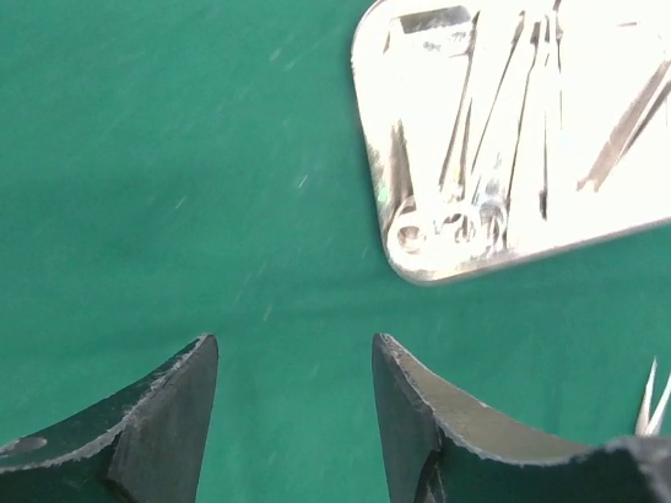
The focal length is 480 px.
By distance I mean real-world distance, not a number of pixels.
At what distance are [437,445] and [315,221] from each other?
0.21 metres

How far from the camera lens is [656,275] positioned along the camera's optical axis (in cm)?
34.1

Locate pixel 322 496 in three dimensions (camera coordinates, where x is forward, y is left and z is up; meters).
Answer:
(0.312, 0.009, -0.163)

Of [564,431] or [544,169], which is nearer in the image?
[544,169]

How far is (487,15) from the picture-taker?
0.28 meters

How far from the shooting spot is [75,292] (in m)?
0.25

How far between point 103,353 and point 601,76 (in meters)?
0.34

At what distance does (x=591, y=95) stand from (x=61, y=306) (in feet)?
1.11

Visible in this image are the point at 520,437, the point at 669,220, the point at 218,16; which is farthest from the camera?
the point at 669,220

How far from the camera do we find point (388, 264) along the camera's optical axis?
29.2cm

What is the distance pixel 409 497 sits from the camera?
0.308ft

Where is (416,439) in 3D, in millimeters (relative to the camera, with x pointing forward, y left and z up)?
(87, -15, -34)

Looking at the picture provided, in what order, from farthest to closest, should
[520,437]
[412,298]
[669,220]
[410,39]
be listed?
[669,220], [412,298], [410,39], [520,437]

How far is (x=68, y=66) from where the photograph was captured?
9.25 inches

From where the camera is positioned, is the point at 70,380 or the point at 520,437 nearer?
the point at 520,437

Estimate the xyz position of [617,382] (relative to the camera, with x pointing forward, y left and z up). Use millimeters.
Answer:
(351, -207, -96)

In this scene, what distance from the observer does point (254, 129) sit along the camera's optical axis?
0.858ft

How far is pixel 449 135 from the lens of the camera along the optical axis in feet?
0.94

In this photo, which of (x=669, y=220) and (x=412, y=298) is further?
(x=669, y=220)

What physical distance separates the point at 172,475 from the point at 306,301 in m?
0.19

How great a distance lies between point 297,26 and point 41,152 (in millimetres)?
149

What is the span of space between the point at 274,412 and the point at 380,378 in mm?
184

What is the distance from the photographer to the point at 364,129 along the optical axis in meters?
0.27
